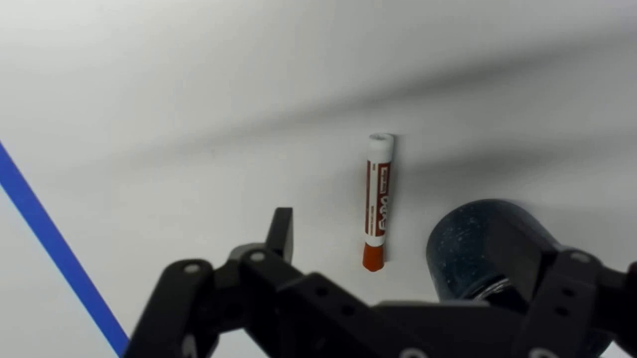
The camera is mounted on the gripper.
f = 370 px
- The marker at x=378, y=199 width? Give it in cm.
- 1.9 cm or so.
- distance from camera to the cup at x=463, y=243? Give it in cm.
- That's 25.8 cm.
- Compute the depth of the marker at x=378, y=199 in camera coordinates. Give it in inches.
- That's 11.1 in.
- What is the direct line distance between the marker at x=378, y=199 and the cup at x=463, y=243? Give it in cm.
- They're about 6.8 cm apart.
